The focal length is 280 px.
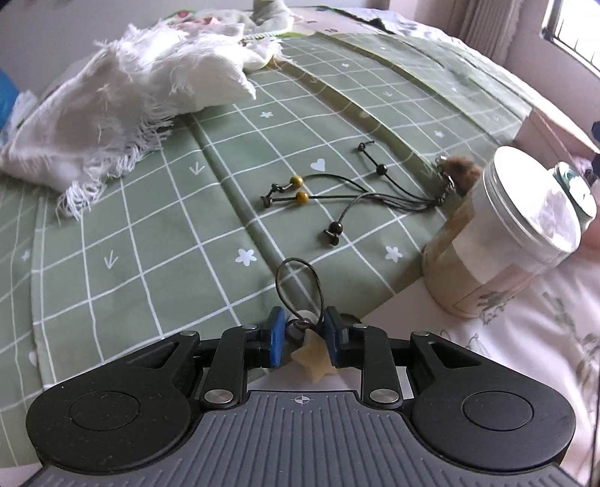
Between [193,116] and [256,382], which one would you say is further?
[193,116]

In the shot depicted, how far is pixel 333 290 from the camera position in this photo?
0.177 metres

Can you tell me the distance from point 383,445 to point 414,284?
0.154 metres

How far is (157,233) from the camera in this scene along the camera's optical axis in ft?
0.617

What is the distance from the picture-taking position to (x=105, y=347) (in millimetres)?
139

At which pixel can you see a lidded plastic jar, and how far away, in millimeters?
(525, 225), 102 millimeters

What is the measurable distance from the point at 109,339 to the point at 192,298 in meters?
0.066

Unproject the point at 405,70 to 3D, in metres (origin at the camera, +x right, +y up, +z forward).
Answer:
(0.178, 0.304, 0.380)

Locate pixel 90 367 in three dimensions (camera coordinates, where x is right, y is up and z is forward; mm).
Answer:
(-135, -76, 130)

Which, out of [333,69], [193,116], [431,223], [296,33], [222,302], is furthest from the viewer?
[296,33]

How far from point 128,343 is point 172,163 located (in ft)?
0.527

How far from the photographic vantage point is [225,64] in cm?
19.6

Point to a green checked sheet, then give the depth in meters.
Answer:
(157,239), 0.186 meters

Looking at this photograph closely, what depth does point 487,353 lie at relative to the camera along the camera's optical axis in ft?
0.515

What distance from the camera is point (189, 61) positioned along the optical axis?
180 millimetres

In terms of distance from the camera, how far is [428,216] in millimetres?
218

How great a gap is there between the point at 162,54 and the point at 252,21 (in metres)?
0.468

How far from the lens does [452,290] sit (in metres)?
0.163

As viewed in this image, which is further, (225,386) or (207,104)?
(207,104)
